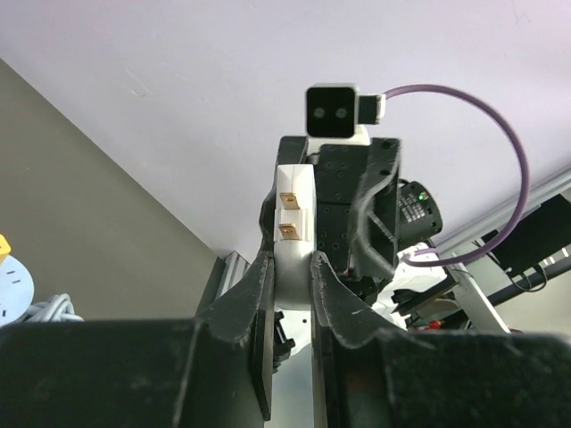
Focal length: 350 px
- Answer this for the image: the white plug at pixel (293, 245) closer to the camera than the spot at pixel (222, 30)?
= Yes
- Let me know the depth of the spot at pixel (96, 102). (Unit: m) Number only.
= 0.703
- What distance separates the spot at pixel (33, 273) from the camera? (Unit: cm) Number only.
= 44.4
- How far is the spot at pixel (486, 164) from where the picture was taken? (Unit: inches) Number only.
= 29.5
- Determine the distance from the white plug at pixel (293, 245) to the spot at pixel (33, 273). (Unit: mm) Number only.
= 452
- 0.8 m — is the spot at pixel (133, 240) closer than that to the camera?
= Yes
